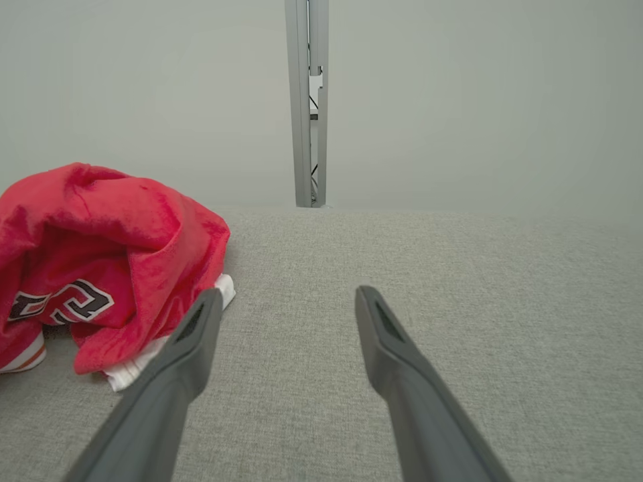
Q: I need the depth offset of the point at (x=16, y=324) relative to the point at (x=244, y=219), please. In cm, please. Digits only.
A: -21.4
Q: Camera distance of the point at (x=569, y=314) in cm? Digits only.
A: 25.0
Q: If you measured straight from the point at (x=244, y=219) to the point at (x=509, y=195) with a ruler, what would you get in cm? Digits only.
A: 56.3
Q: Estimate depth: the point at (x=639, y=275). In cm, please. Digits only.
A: 30.1
